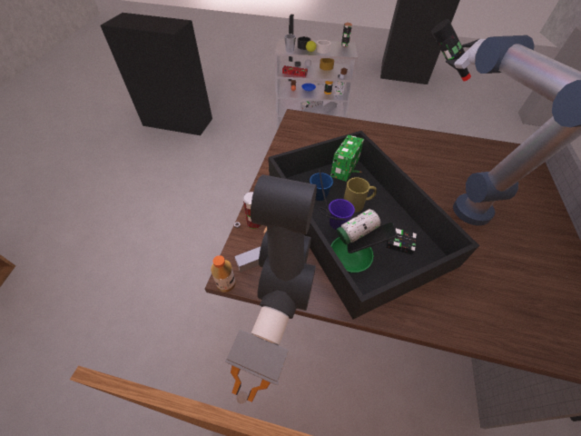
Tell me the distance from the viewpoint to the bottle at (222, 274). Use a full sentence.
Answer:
Relative to the camera, the bottle at (222, 274) sits at a depth of 0.797 m.
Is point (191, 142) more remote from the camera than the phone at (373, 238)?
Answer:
Yes
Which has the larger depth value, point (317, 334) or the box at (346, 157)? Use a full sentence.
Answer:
Between point (317, 334) and the box at (346, 157), the greater distance from the camera belongs to point (317, 334).
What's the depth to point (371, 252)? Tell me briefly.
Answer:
The camera is separated from point (371, 252) by 0.917 m.
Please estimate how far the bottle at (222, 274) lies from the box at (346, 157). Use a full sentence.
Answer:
The real-world distance between the bottle at (222, 274) and the box at (346, 157) is approximately 0.549 m.
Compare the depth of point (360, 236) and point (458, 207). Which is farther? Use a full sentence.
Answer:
Given point (360, 236) and point (458, 207), the farther one from the lens is point (458, 207).
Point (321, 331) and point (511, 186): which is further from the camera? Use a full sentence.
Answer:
Of the pair point (321, 331) and point (511, 186), the one farther out is point (321, 331).
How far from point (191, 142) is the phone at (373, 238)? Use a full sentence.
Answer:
The Euclidean distance from the phone at (373, 238) to point (191, 142) measures 2.161 m.
